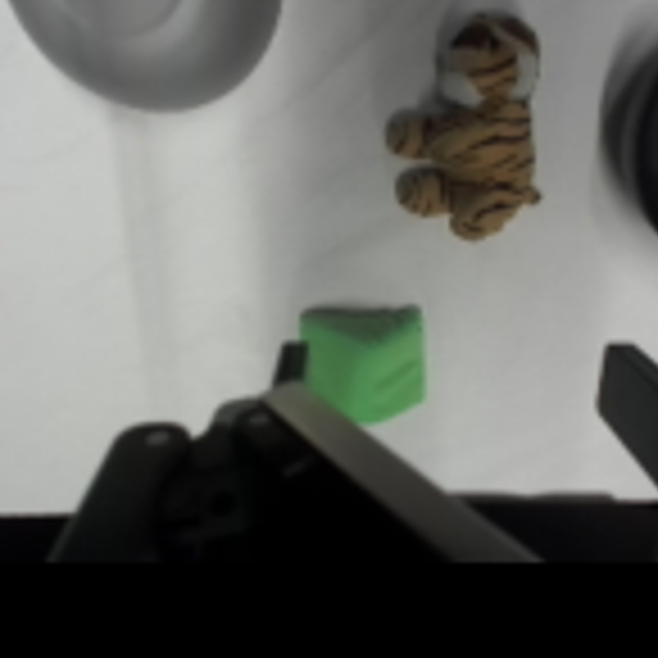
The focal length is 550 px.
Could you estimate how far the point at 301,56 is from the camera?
368 mm

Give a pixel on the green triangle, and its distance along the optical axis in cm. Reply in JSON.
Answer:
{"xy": [365, 360], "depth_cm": 41.2}

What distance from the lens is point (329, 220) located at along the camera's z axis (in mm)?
415

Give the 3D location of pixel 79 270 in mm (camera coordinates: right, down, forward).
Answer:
(-194, -47, 430)

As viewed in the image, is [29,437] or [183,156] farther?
[29,437]

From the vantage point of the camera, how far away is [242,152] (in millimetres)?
394

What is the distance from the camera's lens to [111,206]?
0.411m

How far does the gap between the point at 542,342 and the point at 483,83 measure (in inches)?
8.84

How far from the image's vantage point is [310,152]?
0.394 metres

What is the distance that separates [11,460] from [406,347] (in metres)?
0.357

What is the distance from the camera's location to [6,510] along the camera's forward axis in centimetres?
52.0

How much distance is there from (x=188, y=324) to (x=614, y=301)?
347 millimetres

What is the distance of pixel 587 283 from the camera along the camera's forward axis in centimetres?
43.5

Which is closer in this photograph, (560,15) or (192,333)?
(560,15)

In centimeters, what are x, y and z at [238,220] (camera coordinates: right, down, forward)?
(-6.9, -8.3, 41.5)

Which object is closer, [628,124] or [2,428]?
[628,124]

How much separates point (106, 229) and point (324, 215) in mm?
165

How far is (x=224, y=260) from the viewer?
42.8 centimetres
